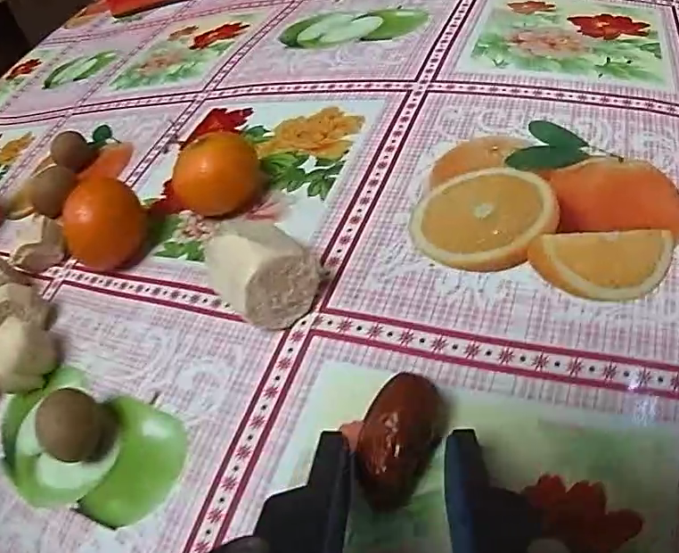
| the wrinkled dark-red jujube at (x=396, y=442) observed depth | 12.0 cm. |
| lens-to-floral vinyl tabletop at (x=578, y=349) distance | 13.4 cm. |
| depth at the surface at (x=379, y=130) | 21.5 cm. |
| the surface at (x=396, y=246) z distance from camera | 17.3 cm. |
